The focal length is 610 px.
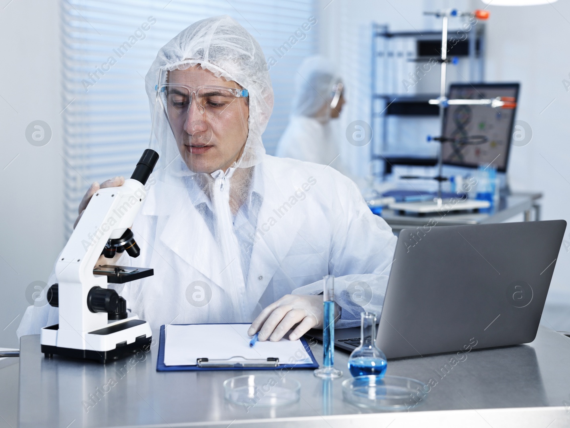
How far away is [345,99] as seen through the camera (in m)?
4.30

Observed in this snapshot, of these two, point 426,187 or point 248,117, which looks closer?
point 248,117

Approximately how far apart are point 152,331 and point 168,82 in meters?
0.62

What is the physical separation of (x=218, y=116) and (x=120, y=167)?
1.59 metres

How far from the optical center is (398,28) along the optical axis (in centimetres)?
457

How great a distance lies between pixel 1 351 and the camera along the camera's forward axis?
1098 mm

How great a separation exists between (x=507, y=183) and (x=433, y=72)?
1346 mm

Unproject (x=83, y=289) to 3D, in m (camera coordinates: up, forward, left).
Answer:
(-0.12, 0.94, 0.31)

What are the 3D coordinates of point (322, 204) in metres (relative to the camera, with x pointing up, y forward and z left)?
(0.03, 1.62, -0.10)

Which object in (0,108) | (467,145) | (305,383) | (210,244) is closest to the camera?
(305,383)

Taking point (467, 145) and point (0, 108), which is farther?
point (467, 145)

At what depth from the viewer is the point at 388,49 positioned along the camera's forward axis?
15.1ft

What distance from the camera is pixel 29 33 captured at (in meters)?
2.49

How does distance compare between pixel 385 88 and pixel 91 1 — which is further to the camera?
pixel 385 88

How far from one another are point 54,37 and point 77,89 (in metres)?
0.23

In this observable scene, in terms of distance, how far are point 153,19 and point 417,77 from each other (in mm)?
2382

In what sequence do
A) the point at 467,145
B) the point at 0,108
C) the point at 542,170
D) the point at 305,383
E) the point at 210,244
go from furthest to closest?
the point at 542,170 > the point at 467,145 > the point at 0,108 > the point at 210,244 > the point at 305,383

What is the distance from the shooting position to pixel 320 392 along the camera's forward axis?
0.83 m

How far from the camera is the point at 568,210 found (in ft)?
13.9

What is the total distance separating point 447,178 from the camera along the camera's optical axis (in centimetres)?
279

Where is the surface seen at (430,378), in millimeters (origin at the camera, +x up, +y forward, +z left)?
(-240, 888, -211)

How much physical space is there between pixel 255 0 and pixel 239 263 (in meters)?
2.67

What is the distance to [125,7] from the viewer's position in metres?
2.81
